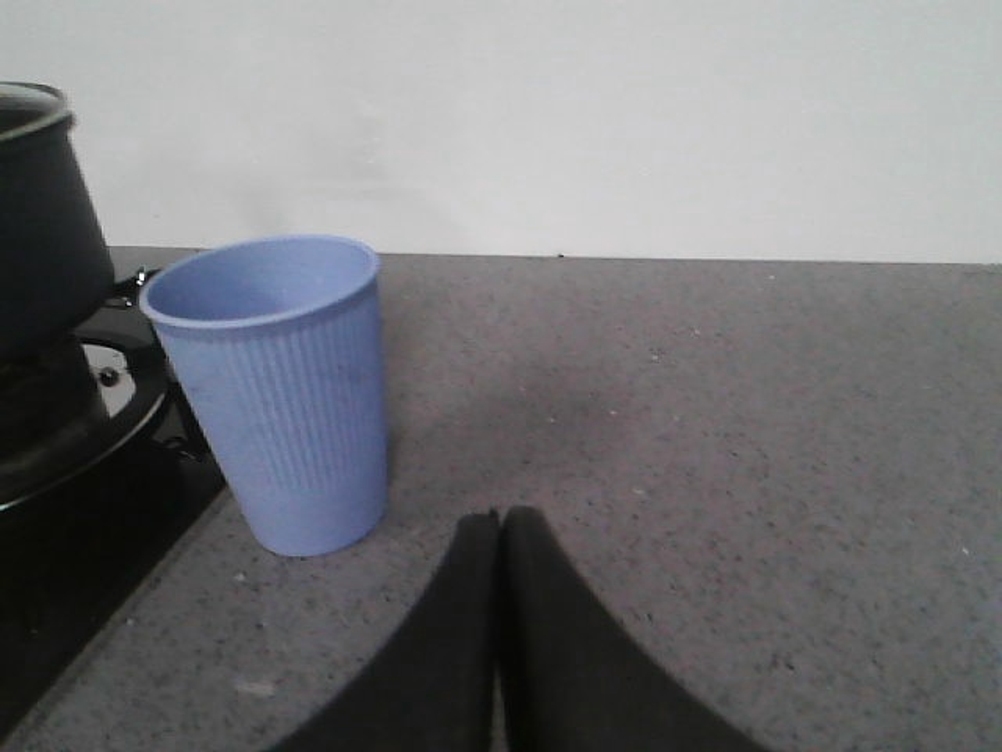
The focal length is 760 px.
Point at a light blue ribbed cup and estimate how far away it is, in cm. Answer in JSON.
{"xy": [266, 325], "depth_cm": 23.9}
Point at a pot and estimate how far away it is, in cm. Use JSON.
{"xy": [57, 274], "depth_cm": 33.8}
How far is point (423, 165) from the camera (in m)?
0.56
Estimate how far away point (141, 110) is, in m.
0.59
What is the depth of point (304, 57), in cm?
54.5
